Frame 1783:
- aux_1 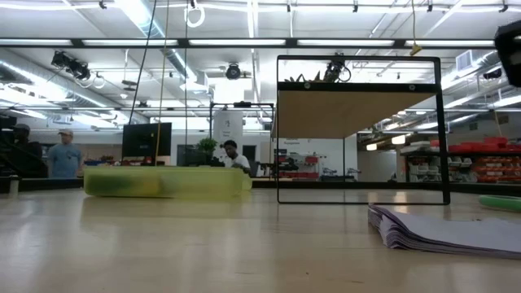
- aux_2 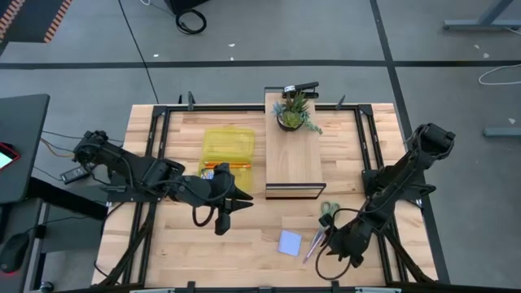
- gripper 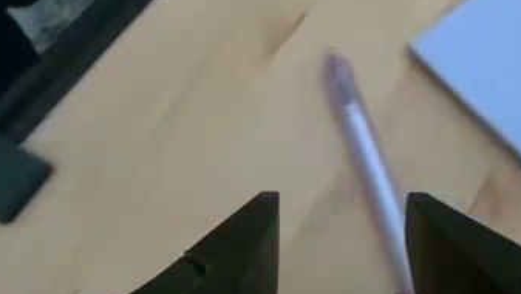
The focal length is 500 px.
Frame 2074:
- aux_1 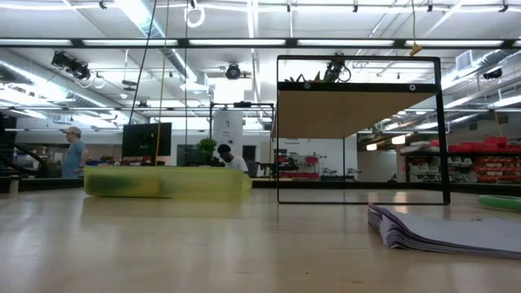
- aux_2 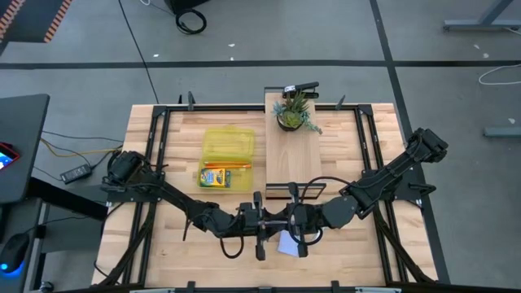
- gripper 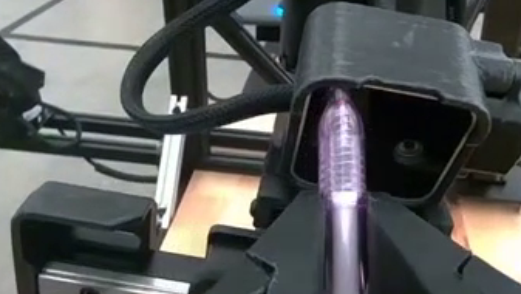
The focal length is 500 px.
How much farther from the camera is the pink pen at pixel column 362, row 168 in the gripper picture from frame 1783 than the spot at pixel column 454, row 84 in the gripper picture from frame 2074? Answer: 54 millimeters
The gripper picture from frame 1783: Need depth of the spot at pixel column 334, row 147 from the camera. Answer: 178 millimeters
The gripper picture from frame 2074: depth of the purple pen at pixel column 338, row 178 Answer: 105 millimeters
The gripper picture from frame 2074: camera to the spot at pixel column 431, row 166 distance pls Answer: 141 millimeters
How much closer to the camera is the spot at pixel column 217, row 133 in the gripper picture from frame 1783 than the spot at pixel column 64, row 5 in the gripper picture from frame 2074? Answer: 3324 millimeters
